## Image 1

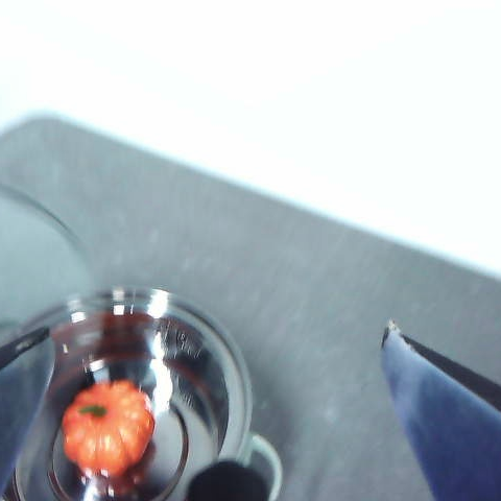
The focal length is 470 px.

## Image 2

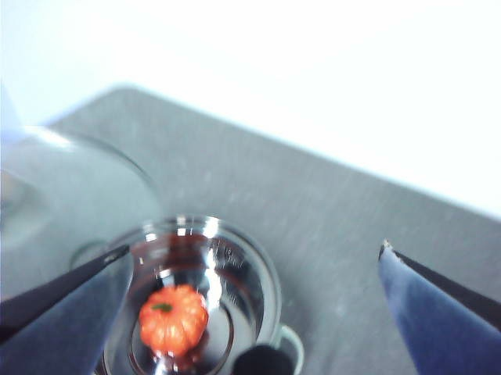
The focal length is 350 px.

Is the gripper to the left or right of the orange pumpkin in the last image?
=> right
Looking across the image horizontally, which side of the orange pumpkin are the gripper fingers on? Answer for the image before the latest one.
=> right
